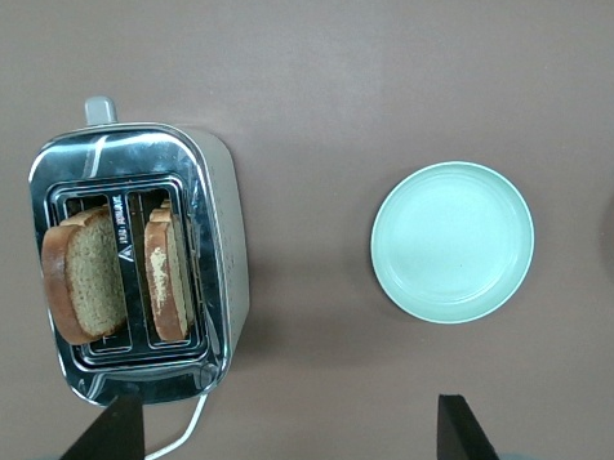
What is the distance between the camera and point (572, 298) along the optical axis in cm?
62.8

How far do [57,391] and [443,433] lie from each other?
24.81 inches

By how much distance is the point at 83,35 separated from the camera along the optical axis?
0.573 metres

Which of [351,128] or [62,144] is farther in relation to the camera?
[351,128]

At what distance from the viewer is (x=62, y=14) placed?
569 millimetres

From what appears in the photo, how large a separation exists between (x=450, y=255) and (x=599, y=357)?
9.75 inches

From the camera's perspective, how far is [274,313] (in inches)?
24.78

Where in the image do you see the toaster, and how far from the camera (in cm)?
(223,250), 45.6 cm

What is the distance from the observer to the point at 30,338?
0.632m

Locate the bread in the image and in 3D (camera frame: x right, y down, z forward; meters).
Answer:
(88, 275), at (-0.178, 0.037, 0.414)

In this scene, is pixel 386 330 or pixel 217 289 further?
pixel 386 330

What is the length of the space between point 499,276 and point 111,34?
1.788 ft

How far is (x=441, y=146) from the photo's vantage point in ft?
1.955

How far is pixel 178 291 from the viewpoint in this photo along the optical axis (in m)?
0.410

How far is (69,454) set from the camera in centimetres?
12.0

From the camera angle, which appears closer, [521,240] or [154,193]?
[154,193]

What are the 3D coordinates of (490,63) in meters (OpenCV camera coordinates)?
(0.219, -0.198, 0.580)

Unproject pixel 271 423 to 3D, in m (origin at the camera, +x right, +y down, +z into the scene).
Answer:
(-0.045, 0.250, 0.654)

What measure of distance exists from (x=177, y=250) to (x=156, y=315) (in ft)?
0.196
